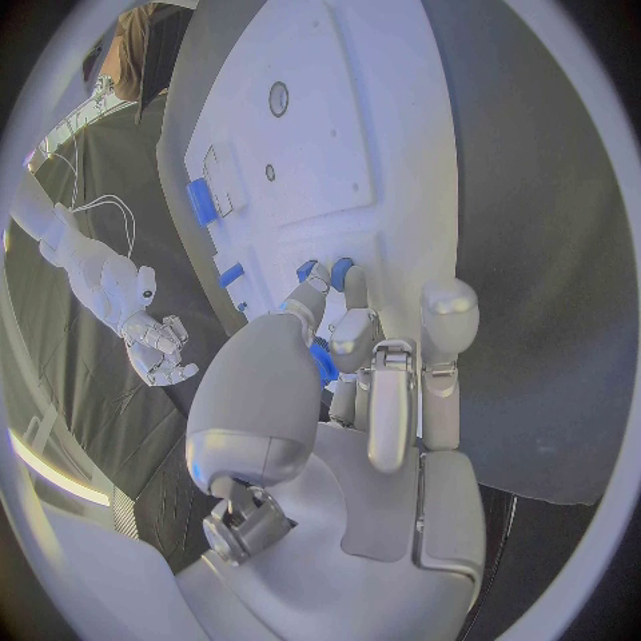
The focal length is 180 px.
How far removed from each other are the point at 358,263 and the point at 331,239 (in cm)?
2.7

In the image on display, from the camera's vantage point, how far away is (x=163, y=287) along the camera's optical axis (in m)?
0.797

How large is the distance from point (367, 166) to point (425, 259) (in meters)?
0.060

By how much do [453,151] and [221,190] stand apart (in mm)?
231

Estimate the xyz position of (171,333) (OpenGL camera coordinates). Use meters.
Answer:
(-0.268, -0.017, -0.252)

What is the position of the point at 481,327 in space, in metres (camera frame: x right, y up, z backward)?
(0.115, -0.004, -0.103)

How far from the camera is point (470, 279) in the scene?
9.3 cm

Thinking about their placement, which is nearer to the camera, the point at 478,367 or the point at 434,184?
the point at 434,184

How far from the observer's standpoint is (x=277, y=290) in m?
0.236

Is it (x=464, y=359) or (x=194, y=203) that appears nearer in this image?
(x=464, y=359)

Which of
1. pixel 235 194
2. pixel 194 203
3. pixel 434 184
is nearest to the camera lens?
pixel 434 184

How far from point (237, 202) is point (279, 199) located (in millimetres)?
70

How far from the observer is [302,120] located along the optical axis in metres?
0.099

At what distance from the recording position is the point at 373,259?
0.125 meters

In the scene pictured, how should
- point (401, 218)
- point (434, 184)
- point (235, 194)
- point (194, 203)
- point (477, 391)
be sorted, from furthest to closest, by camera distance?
point (194, 203) → point (235, 194) → point (477, 391) → point (401, 218) → point (434, 184)

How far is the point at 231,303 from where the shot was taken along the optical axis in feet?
1.473

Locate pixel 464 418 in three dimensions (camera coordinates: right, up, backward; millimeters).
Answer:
(148, -82, -146)

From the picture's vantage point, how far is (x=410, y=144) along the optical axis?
0.076 m

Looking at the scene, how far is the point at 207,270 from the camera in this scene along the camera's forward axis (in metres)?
0.463

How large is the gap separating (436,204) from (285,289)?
0.178m

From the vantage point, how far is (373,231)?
11.9 cm

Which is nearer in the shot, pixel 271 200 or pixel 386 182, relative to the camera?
pixel 386 182

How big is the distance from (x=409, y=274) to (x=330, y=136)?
0.304 ft
